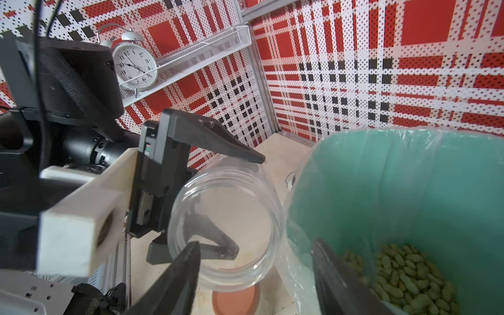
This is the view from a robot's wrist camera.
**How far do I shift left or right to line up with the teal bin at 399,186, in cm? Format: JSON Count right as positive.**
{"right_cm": 22.8}

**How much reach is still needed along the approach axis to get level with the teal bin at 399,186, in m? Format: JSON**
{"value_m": 0.167}

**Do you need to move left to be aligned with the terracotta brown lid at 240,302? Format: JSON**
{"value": true}

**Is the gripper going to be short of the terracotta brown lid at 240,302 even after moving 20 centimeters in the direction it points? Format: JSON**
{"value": false}

